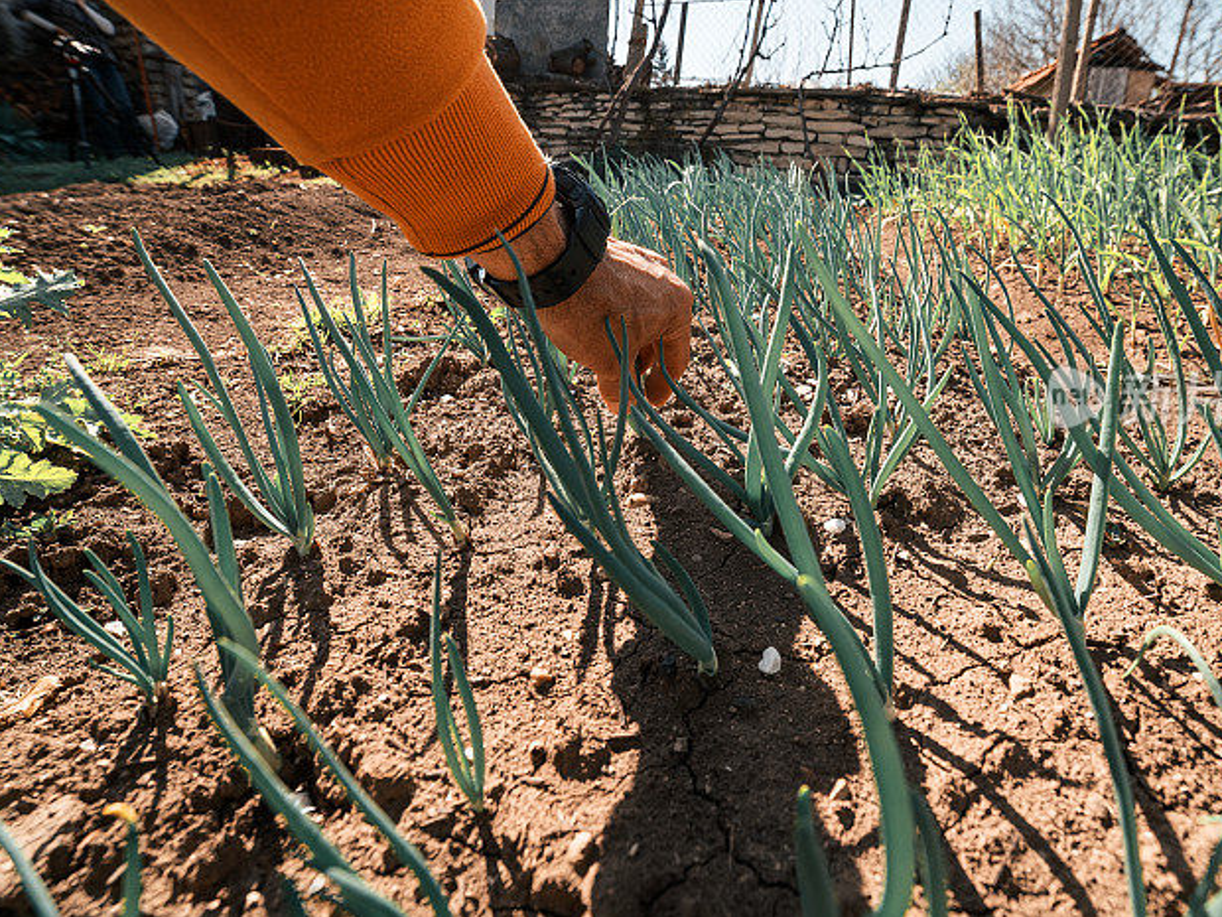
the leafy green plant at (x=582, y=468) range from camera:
393 mm
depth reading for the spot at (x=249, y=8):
363 mm
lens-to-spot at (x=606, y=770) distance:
402 mm
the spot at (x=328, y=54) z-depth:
388 mm
